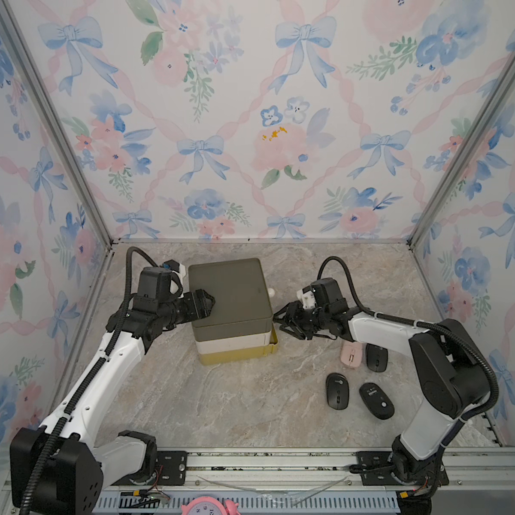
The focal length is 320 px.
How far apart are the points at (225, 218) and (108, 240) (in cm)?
46.4
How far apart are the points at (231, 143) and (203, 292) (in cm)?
50.5
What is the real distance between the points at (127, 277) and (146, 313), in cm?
8.7
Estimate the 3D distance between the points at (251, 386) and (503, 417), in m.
0.67
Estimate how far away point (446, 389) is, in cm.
47.8
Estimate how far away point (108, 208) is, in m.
1.15
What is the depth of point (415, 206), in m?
1.15
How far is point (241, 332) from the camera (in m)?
0.80
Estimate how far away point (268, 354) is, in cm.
94.2
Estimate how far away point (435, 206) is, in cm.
111.0
